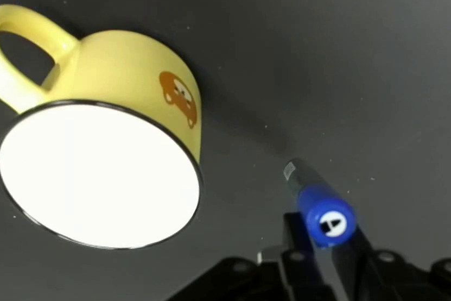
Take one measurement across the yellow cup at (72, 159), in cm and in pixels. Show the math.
Actual size ≈ 10.8 cm
Edge pixels: (56, 233), (102, 31)
Apparent size = √((102 − 56)² + (233 − 31)²) = 207 px
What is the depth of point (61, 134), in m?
0.168
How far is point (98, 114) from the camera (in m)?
0.162
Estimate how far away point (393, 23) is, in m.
0.228
